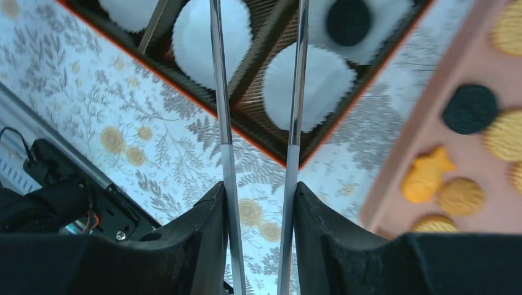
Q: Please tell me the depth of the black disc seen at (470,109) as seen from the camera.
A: 24.1 centimeters
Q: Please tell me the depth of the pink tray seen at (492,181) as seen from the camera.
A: 26.4 centimeters
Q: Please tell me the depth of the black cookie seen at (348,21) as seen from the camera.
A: 25.8 centimeters
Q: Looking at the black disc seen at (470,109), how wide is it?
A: 4.2 centimeters
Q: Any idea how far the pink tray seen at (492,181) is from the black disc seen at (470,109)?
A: 8.4 centimeters
